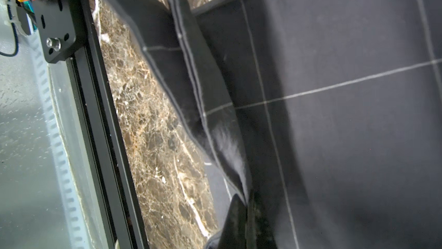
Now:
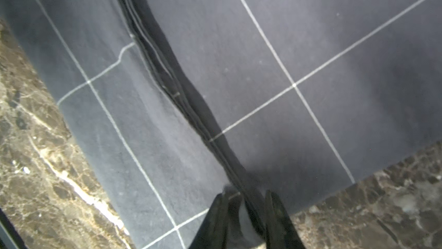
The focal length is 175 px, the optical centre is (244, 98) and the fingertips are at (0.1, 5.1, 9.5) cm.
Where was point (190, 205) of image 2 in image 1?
out of view
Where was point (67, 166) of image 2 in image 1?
[196, 196]
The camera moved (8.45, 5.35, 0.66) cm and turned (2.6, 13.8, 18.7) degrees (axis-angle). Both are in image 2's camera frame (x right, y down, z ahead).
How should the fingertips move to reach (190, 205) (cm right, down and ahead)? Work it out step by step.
Match in image 1: out of view, so can't triangulate
Depth ≈ 10.6 cm
Right of the camera ≈ -3.3 cm
Down from the camera ≈ 6.1 cm
Offset = (right, down, depth) − fingertips = (-3.3, 6.1, 10.6) − (0.1, 5.1, 9.5) = (-3.4, 1.0, 1.1) cm
Between the fingers? maybe
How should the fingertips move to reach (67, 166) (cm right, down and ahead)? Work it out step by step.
Match in image 1: (196, 196)
Lens distortion: small
Corrected for the turn = (196, 196) rotated by (-2.6, -13.8, -18.7) degrees = (186, 234)
Disparity in x = 186 − 67 = 119 px
Pixels from centre = 186 − 244 = -58 px
Depth = (focal length × move right − pixels from centre × move ahead) / disparity = (175 × 8.45 − (-58) × 0.66) / 119 = (1478.75 − (-38.28)) / 119 = 1517.03 / 119 = 12.7 cm
Right of the camera ≈ -12.9 cm
Down from the camera ≈ 4.6 cm
Offset = (right, down, depth) − fingertips = (-12.9, 4.6, 12.7) − (0.1, 5.1, 9.5) = (-13.0, -0.5, 3.2) cm
Between the fingers? no
